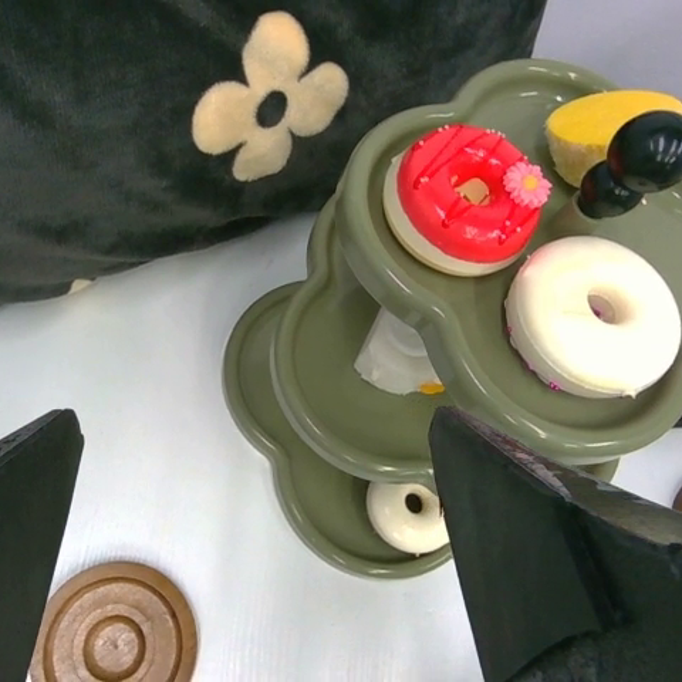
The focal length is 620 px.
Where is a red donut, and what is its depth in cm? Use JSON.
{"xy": [468, 235], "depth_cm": 24.7}
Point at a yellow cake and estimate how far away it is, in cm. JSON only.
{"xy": [586, 121], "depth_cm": 27.8}
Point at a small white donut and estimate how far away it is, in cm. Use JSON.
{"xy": [401, 503], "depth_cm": 44.0}
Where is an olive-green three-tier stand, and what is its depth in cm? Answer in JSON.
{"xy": [338, 432], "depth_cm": 34.4}
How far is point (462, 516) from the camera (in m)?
0.12
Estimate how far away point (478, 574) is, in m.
0.12
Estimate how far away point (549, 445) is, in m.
0.24
